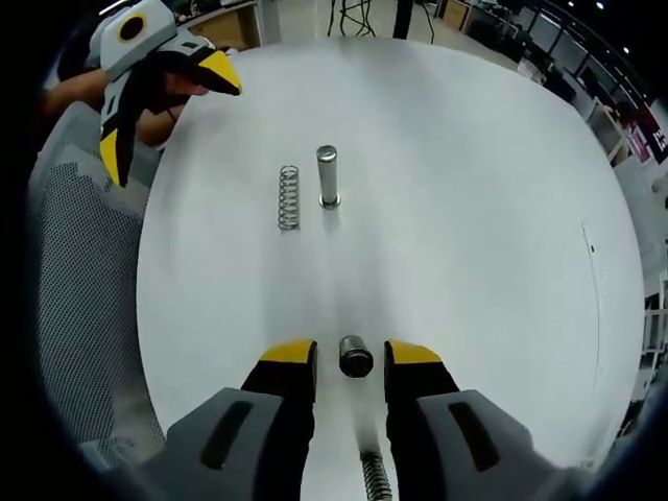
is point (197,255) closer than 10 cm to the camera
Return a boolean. false
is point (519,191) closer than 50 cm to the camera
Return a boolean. true
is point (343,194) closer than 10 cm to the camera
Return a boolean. false
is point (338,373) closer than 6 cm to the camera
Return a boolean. false
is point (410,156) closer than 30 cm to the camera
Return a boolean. true
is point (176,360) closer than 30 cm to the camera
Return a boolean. true
